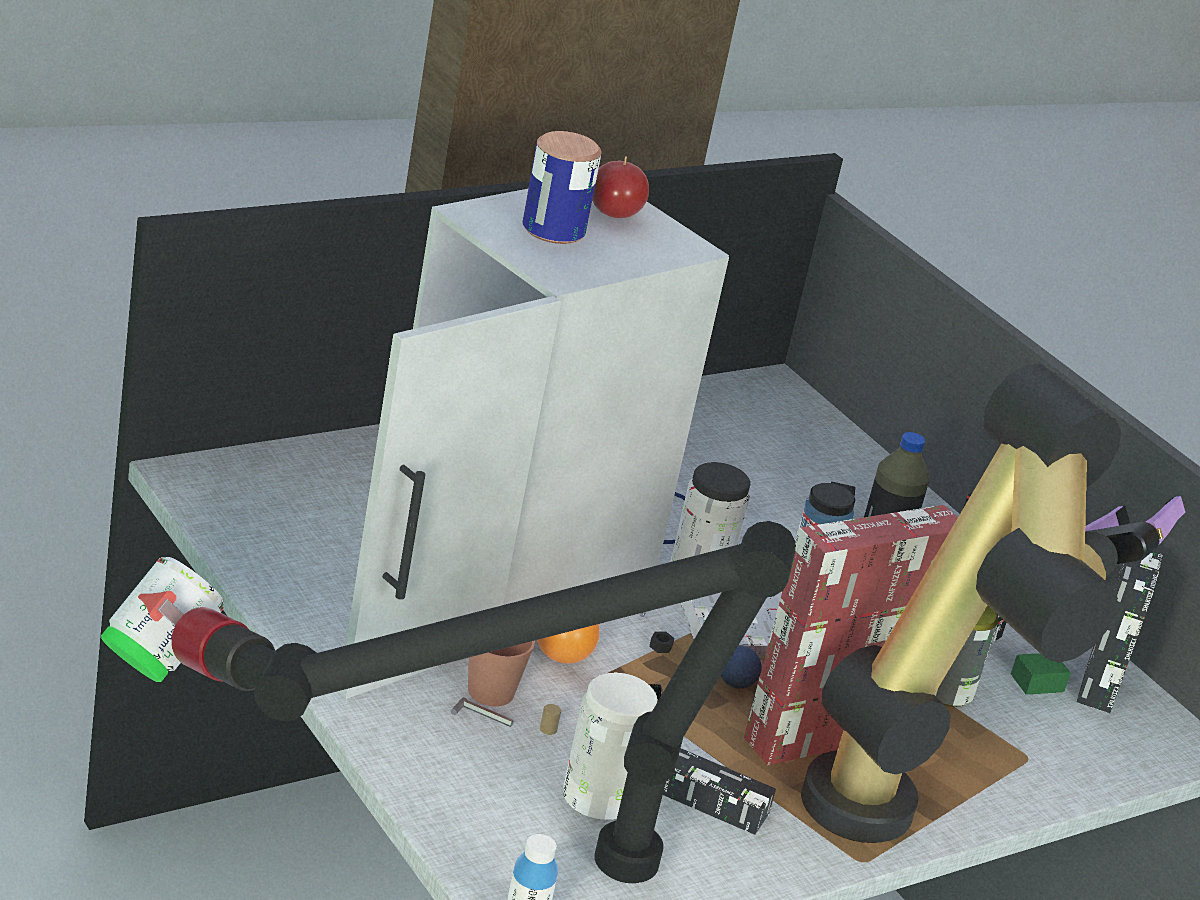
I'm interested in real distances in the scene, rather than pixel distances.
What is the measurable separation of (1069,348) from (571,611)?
3.132 meters

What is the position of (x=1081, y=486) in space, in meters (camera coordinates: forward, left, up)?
(2.457, -0.497, -0.038)

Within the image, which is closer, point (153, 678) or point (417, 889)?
point (153, 678)

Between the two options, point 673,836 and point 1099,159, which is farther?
point 1099,159

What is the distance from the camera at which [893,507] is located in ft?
10.223

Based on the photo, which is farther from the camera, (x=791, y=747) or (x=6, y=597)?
(x=6, y=597)

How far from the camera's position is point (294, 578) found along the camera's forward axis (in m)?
2.880

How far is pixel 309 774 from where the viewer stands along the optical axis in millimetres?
3513

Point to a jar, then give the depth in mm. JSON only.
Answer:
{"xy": [604, 743], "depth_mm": 2534}

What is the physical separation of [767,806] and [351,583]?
1.973 feet

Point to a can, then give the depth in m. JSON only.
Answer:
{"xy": [561, 187], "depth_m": 2.674}

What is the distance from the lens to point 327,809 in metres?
3.466

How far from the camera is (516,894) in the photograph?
239.8 centimetres

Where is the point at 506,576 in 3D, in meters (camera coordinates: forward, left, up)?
(2.775, 0.109, -0.147)

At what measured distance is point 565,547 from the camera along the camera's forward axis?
9.314ft

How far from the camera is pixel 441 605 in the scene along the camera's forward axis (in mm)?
2721

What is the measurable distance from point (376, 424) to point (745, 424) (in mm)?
543

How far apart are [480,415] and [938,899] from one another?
1.264 meters

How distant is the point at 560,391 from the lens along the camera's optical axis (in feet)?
8.813
